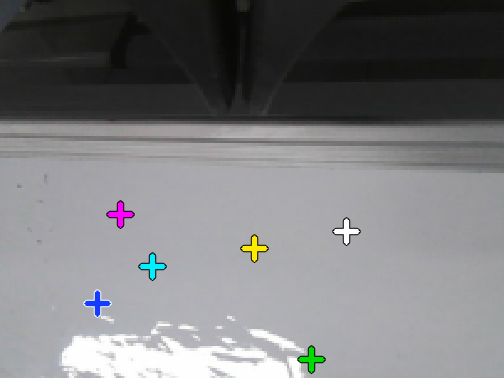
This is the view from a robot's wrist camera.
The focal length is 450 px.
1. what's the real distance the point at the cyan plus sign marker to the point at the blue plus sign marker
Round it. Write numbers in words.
four centimetres
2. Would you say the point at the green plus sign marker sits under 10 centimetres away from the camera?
no
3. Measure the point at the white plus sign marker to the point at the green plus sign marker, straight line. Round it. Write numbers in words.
six centimetres
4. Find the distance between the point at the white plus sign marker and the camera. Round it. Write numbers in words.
nineteen centimetres
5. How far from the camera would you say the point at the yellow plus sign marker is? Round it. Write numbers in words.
twenty centimetres
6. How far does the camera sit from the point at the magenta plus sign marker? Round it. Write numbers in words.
twenty-one centimetres
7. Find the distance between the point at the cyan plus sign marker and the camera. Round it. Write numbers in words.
twenty-one centimetres
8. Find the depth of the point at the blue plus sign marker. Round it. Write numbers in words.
twenty-two centimetres
